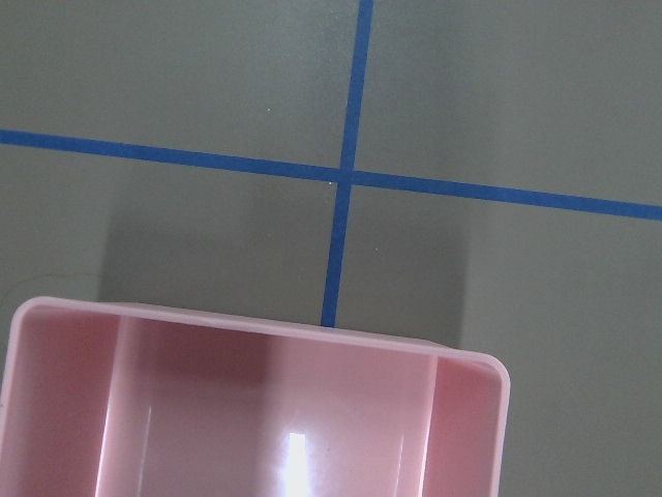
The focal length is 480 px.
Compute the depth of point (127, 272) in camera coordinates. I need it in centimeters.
33.6cm
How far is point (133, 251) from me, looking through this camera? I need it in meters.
0.337m
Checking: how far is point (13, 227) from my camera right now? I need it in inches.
13.3in
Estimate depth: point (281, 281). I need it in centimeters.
33.7cm
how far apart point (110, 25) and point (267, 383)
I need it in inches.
11.0in
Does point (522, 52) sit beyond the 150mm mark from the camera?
yes
